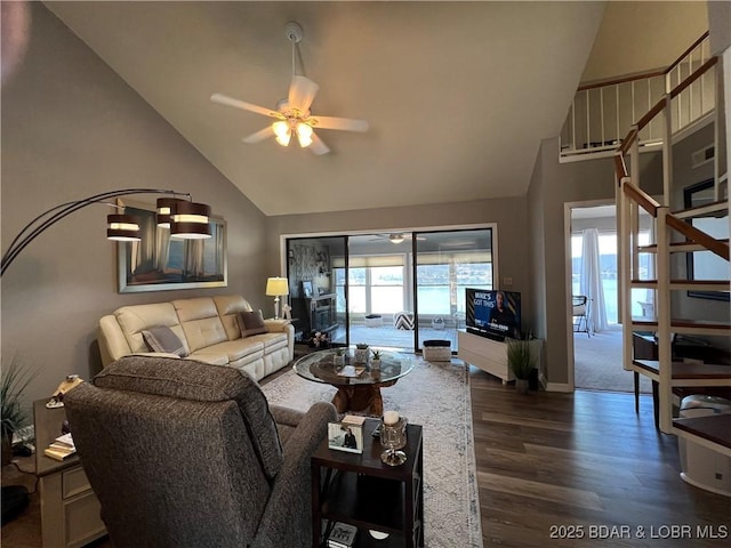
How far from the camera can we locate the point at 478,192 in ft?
15.4

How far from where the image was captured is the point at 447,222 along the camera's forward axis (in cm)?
502

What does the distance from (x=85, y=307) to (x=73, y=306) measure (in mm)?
113

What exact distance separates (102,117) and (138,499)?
3.99m

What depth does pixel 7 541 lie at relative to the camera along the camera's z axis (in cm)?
169

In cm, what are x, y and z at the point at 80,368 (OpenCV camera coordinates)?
(-290, 96, 321)

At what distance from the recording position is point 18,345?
2756 mm

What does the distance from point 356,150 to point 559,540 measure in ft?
13.5

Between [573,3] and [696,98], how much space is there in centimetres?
286

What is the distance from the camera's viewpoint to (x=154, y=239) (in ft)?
13.1

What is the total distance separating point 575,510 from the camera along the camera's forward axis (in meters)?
1.84

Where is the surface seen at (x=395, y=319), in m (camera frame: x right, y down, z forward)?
(0.75, 1.12, 7.82)

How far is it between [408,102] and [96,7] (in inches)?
122

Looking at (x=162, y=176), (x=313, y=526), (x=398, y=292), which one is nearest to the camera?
(x=313, y=526)

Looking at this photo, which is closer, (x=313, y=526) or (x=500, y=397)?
(x=313, y=526)

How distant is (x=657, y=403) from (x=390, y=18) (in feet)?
13.3

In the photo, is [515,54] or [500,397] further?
[500,397]

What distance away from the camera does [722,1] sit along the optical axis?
80 centimetres

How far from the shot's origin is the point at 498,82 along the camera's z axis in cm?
315

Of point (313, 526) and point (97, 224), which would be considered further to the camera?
point (97, 224)

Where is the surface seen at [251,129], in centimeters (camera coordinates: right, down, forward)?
(-149, -190, 413)

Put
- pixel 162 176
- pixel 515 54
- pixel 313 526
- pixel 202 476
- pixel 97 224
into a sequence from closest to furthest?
pixel 202 476 → pixel 313 526 → pixel 515 54 → pixel 97 224 → pixel 162 176

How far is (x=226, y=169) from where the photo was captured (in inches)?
194
